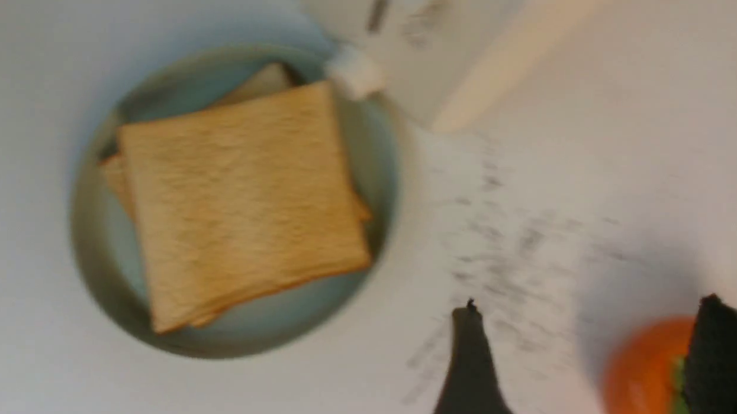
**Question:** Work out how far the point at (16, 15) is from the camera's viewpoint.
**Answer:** Approx. 36.1 centimeters

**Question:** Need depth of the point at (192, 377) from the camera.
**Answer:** Approx. 31.9 centimeters

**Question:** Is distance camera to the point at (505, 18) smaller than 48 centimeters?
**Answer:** Yep

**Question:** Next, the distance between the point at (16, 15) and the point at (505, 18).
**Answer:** Approx. 33.2 centimeters

